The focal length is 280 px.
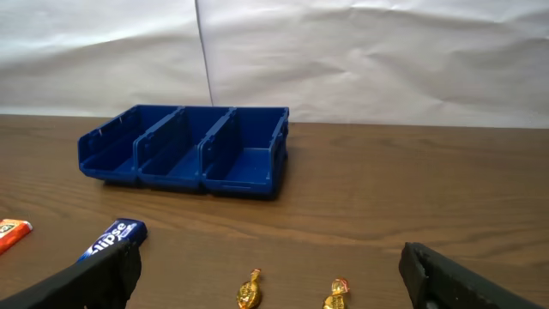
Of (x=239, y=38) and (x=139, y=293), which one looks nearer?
(x=139, y=293)

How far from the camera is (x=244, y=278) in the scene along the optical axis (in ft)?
0.947

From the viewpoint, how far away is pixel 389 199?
0.383m

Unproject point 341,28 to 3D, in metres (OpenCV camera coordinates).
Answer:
(0.123, -0.229, 0.498)

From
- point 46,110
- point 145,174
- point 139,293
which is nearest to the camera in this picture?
point 139,293

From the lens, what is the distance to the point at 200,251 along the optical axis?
323 millimetres

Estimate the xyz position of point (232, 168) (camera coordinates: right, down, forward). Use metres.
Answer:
(-0.067, 0.019, 0.461)

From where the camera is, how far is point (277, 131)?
1.294 feet

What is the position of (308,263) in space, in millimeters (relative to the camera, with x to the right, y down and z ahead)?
(38, 114, 300)

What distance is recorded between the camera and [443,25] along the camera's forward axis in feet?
1.540

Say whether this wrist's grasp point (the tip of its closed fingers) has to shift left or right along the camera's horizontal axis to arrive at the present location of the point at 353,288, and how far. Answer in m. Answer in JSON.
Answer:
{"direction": "right", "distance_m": 0.078}

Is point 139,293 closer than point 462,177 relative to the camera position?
Yes

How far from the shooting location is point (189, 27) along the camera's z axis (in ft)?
1.798

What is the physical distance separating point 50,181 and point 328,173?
467 millimetres

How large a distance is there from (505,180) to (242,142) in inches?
16.15

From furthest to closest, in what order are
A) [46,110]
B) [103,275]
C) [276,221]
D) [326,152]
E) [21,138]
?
[46,110] → [21,138] → [326,152] → [276,221] → [103,275]

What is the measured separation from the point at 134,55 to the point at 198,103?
0.169m

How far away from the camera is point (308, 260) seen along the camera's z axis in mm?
303

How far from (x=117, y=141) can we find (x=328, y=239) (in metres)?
0.377

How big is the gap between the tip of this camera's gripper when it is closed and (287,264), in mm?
219

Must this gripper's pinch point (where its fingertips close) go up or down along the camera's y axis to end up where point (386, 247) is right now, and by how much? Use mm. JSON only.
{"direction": "down", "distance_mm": 70}

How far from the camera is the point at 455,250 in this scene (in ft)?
0.996

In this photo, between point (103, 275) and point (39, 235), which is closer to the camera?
point (103, 275)

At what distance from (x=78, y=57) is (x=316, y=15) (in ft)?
1.776

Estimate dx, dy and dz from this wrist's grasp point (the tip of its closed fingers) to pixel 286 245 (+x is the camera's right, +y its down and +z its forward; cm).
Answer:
(1.6, 7.1, 22.3)

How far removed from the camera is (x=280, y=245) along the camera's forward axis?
32.3cm

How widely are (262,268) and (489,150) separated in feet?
1.437
